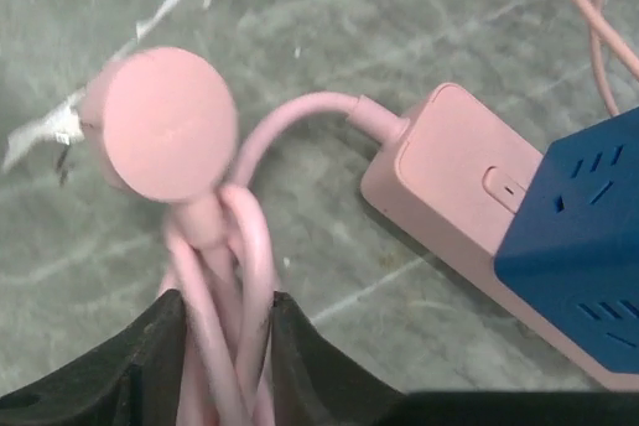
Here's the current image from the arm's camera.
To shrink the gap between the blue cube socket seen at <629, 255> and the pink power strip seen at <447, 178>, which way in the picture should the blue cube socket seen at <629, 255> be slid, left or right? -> left
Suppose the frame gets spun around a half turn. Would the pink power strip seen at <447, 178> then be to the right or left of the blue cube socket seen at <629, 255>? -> right
